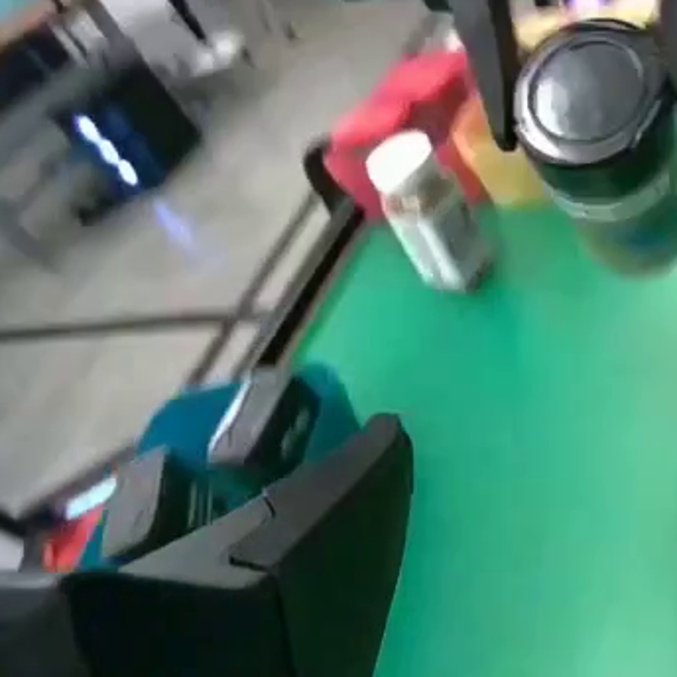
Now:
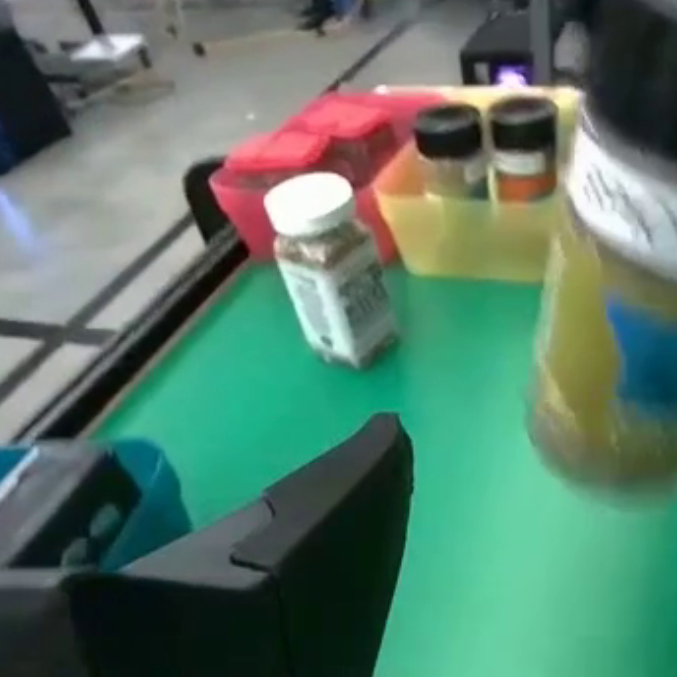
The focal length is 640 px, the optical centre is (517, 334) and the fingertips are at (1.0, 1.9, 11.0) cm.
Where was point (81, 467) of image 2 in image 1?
[278, 390]
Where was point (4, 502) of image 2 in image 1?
[239, 415]
